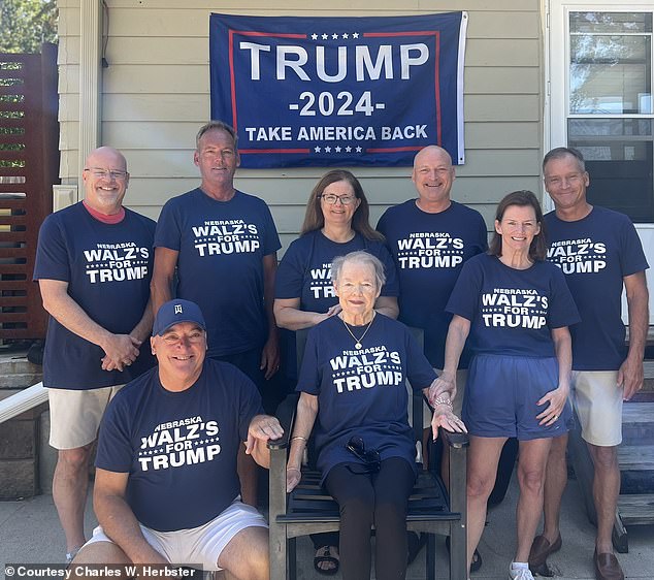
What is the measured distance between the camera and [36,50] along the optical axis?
14.5 meters

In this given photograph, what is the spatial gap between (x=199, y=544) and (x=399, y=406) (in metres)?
0.84

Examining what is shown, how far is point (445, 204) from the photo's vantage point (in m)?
3.02

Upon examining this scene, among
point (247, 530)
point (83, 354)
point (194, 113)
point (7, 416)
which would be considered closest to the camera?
point (247, 530)

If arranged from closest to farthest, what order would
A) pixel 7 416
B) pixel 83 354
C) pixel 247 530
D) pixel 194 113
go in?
pixel 247 530, pixel 83 354, pixel 7 416, pixel 194 113

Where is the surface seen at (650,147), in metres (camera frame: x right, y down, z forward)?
(1.95, -0.86, 4.14)

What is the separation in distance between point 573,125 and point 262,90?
189 centimetres

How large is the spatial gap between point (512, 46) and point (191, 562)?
3409 mm

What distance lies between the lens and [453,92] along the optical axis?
407 centimetres

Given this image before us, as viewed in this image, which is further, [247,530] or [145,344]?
[145,344]

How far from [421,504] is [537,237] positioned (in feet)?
3.62

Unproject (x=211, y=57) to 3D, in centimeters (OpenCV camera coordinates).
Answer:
(-68, -137, 403)

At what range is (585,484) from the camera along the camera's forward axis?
10.8 ft

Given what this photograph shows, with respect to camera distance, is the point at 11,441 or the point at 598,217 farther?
the point at 11,441

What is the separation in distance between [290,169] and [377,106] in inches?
24.8

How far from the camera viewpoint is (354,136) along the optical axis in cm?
404

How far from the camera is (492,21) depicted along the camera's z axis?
4129mm

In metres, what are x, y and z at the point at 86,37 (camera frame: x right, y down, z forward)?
(-1.40, -1.47, 3.99)

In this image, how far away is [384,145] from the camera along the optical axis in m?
4.07

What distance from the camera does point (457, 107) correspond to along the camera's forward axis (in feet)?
13.4

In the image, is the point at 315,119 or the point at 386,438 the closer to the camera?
the point at 386,438

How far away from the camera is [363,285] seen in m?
2.51

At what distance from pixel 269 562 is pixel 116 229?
143cm
